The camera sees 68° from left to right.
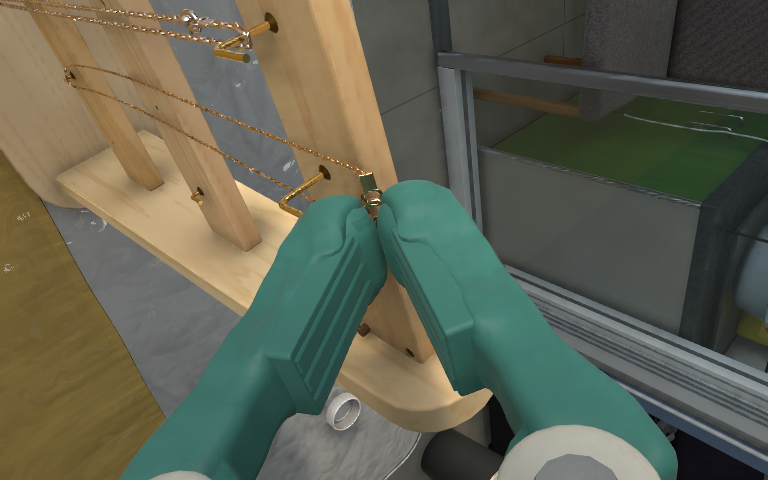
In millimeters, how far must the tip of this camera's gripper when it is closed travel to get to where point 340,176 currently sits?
20

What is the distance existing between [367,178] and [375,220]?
0.033ft

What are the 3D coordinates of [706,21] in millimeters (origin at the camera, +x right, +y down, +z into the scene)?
(858, -581, 1517)

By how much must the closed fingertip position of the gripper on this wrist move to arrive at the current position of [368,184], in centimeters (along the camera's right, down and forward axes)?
(-0.3, -0.8, -0.9)

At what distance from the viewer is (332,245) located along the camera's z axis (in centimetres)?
10.6

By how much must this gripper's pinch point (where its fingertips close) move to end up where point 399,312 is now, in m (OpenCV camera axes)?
(0.004, 0.023, 0.033)

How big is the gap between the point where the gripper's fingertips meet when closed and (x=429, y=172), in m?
1.651

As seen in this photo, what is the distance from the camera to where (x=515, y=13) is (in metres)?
1.796

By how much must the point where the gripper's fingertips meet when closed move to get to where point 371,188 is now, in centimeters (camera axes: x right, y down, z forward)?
(-0.2, -0.8, -0.8)

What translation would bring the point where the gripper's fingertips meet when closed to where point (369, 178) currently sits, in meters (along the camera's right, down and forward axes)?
(-0.003, -0.010, -0.009)

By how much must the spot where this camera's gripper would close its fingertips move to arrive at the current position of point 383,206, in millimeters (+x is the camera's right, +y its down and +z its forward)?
(0, -4, -12)

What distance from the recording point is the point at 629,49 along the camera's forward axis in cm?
143.9

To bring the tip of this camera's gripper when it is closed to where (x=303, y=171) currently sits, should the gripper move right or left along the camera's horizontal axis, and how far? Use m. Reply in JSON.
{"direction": "left", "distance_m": 0.021}

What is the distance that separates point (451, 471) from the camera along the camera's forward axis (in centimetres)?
215.8

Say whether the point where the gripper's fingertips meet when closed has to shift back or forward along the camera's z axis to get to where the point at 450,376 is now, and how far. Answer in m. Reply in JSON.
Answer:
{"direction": "back", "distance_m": 0.031}

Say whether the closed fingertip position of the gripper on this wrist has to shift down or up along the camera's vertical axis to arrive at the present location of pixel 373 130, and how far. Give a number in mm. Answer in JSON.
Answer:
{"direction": "up", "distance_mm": 21}

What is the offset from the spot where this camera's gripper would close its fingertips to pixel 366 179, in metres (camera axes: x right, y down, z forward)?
(-0.003, -0.009, -0.009)

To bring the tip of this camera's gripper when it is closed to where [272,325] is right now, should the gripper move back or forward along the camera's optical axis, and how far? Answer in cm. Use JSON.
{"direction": "back", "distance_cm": 2.8}
